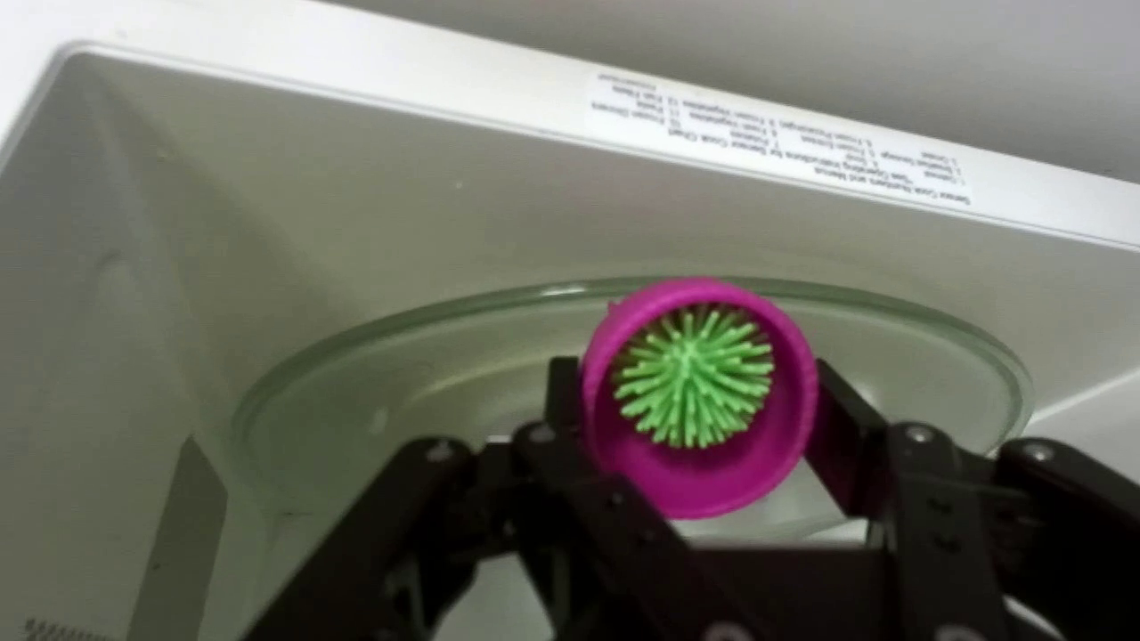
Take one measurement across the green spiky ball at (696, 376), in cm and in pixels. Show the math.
Actual size ≈ 3.9 cm
Edge pixels: (617, 399), (770, 356)
Apparent size = sqrt((770 - 617)^2 + (399 - 356)^2) = 159 px
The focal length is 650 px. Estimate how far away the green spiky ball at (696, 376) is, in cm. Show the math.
Depth = focal length * actual size / apparent size = 650 * 3.9 / 159 = 15.9 cm
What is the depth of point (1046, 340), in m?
0.265
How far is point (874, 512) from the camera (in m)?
0.125
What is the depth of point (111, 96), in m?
0.152
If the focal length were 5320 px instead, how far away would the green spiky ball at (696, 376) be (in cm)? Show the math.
Depth = focal length * actual size / apparent size = 5320 * 3.9 / 159 = 130.5 cm
